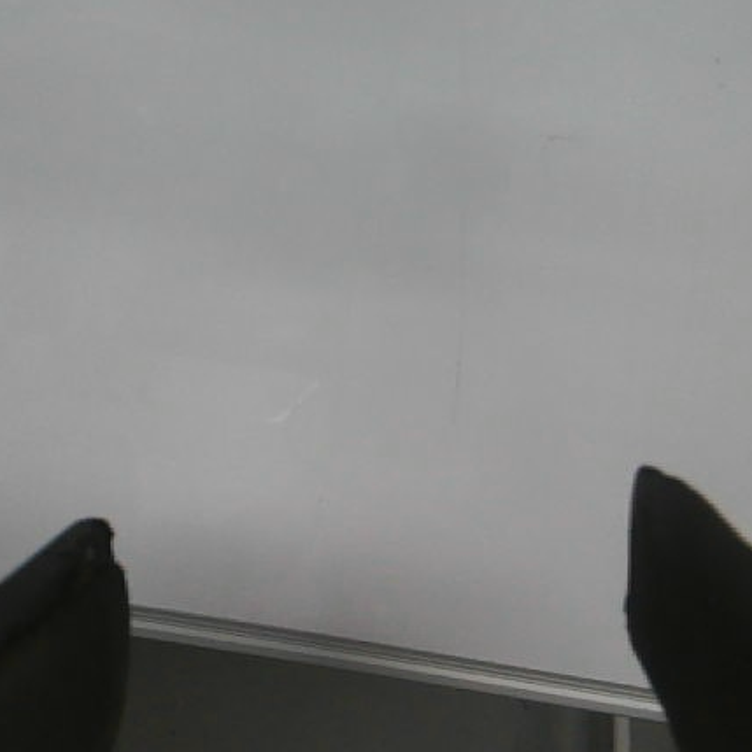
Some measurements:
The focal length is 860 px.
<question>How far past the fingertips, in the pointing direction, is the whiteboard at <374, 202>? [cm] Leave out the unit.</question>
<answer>21</answer>
